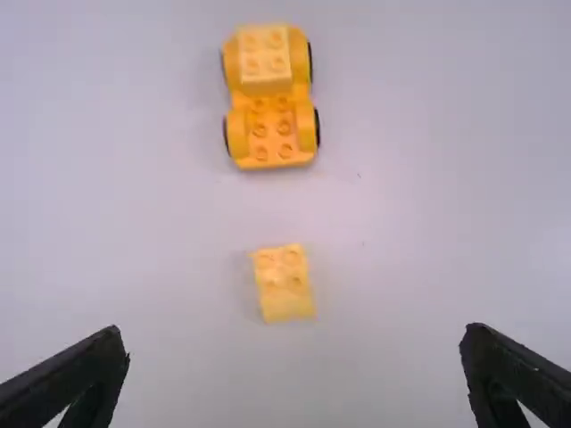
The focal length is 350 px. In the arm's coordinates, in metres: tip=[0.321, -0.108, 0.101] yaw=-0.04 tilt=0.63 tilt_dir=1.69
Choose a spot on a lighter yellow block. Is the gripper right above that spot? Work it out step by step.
Lighter yellow block: at (265, 55)
Spot straight below the gripper: (317, 306)
Offset right in the picture ≈ -0.028 m
Offset up in the picture ≈ 0.153 m
Picture right, in the arm's axes = (cos(yaw), sin(yaw)) = (cos(-0.04), sin(-0.04)) = (0.999, -0.040)
Picture up, in the arm's axes = (-sin(yaw), cos(yaw)) = (0.040, 0.999)
Move = offset right × picture right + offset up × picture up = -0.028 × (0.999, -0.040) + 0.153 × (0.040, 0.999) = (-0.022, 0.154) m
Target = tip + move = (0.321, -0.108) + (-0.022, 0.154) = (0.299, 0.046) m
Length of the move = √((-0.022)² + 0.154²) = 0.156 m
Lined up (within 0.02 m)? 0.156 ≥ 0.02, so no
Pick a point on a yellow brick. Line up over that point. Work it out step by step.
Yellow brick: at (284, 283)
Spot straight below the gripper: (317, 306)
Offset right in the picture ≈ -0.020 m
Offset up in the picture ≈ 0.013 m
Picture right, in the arm's axes = (cos(yaw), sin(yaw)) = (cos(-0.04), sin(-0.04)) = (0.999, -0.040)
Picture up, in the arm's axes = (-sin(yaw), cos(yaw)) = (0.040, 0.999)
Move = offset right × picture right + offset up × picture up = -0.020 × (0.999, -0.040) + 0.013 × (0.040, 0.999) = (-0.019, 0.014) m
Target = tip + move = (0.321, -0.108) + (-0.019, 0.014) = (0.302, -0.094) m
Length of the move = √((-0.019)² + 0.014²) = 0.024 m
Lined up to begin with (within 0.02 m)? 0.024 ≥ 0.02, so no
